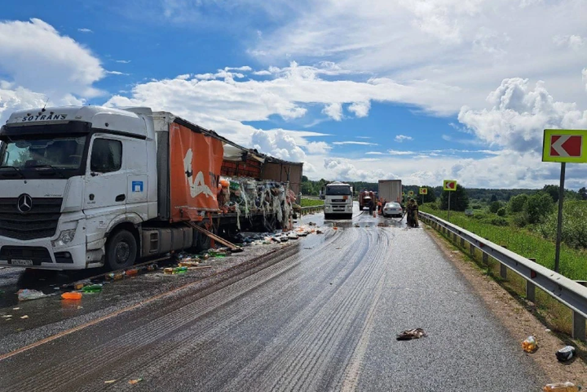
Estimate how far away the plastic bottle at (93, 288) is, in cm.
832.8
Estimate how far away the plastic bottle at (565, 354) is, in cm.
491.8
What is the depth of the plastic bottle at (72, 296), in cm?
767.6
